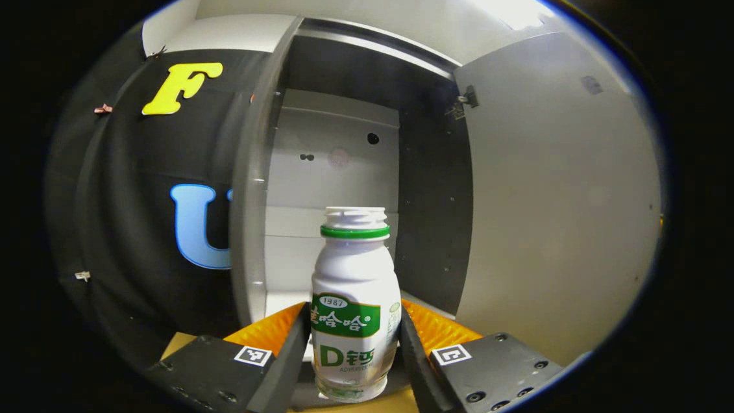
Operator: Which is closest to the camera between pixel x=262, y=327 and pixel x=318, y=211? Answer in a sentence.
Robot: Pixel x=262, y=327 and pixel x=318, y=211 differ in depth, and the closer of them is pixel x=262, y=327.
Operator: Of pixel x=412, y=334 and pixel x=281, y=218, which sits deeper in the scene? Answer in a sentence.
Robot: In terms of distance to the camera, between pixel x=412, y=334 and pixel x=281, y=218 the larger belongs to pixel x=281, y=218.
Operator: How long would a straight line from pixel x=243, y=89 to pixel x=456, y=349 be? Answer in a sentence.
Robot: Between pixel x=243, y=89 and pixel x=456, y=349, the distance is 91.9 cm.
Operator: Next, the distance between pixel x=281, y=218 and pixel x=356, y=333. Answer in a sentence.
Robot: The distance from pixel x=281, y=218 to pixel x=356, y=333 is 43.3 cm.
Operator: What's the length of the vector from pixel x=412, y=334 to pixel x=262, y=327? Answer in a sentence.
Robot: The distance separating pixel x=412, y=334 and pixel x=262, y=327 is roughly 8.7 cm.
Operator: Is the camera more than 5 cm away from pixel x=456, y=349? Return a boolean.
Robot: true
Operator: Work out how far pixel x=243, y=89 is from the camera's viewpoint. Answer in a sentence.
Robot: The distance between the lens and pixel x=243, y=89 is 56.5 cm.
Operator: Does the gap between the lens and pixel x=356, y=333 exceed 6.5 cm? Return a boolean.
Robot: true
